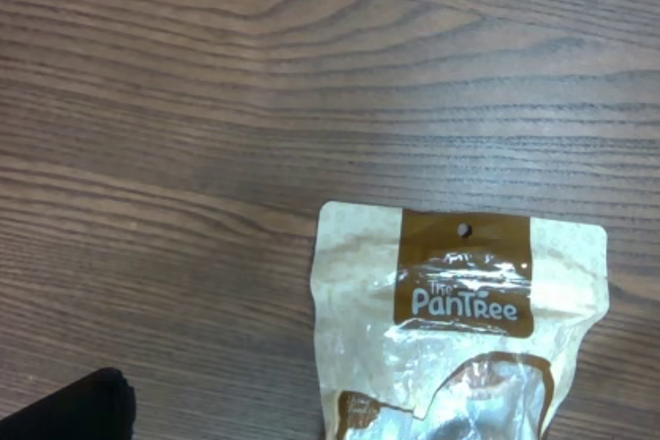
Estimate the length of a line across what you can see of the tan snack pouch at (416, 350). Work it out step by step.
Physical size ≈ 14.1 cm
Edges: (315, 350), (578, 350)
Apparent size = 578 - 315 = 263 px
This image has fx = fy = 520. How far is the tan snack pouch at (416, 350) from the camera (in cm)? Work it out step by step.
Distance from the camera = focal length * physical size / apparent size = 520 * 14.1 / 263 = 27.9 cm
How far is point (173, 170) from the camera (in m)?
0.27
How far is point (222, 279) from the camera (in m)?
0.28
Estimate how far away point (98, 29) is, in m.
0.27
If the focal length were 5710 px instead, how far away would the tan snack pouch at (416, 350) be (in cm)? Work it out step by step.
Distance from the camera = focal length * physical size / apparent size = 5710 * 14.1 / 263 = 306.1 cm
